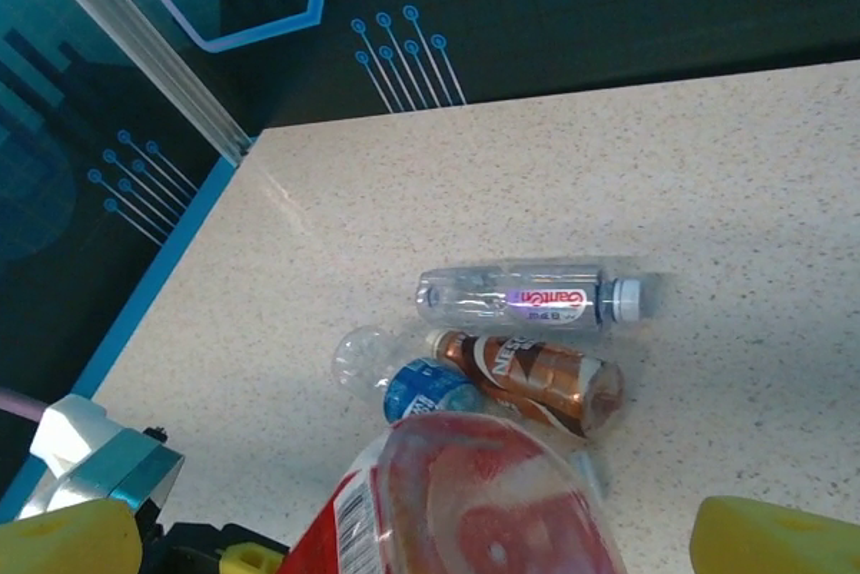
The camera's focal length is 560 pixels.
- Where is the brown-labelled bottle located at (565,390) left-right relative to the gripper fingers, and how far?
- I need to move sideways to line up with the brown-labelled bottle located at (565,390), and the move is 0.103 m right.
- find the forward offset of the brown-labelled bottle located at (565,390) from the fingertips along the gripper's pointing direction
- The along-axis distance from the fingertips to the brown-labelled bottle located at (565,390) works out to 0.241 m.
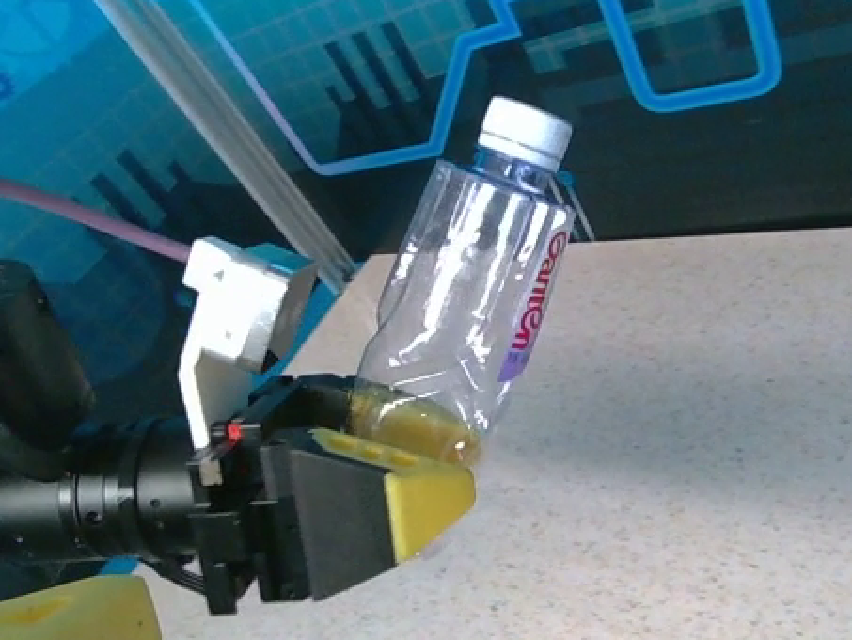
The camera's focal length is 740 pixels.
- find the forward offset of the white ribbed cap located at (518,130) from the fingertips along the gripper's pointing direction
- The along-axis distance from the fingertips to the white ribbed cap located at (518,130) works out to 0.203 m.
